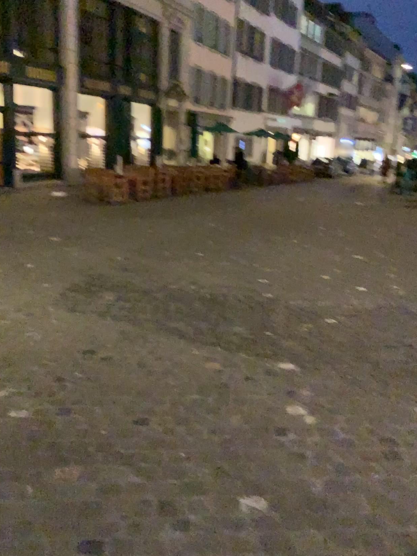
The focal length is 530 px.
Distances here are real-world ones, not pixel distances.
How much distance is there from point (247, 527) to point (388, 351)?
6.41 ft

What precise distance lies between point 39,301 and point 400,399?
2944 millimetres

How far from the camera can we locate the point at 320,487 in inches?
82.8

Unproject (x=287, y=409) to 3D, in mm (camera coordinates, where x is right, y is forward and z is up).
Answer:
(400, 2708, -664)

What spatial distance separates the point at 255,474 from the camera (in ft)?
7.11

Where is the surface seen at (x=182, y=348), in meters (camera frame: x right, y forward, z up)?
(-0.17, 3.47, -0.46)

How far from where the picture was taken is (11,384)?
2923 millimetres

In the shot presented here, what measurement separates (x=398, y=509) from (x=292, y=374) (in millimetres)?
1199

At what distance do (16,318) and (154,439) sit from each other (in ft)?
6.70

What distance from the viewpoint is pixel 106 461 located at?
2.23m

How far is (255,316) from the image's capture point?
163 inches

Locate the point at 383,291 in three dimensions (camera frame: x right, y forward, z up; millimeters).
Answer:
(1558, 4792, -118)

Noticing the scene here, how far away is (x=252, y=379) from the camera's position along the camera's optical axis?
10.0 feet

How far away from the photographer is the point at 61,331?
3.76m

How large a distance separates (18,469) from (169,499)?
64cm

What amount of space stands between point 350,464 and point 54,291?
324 centimetres

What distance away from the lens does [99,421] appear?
8.37ft

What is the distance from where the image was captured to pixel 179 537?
1.81 m
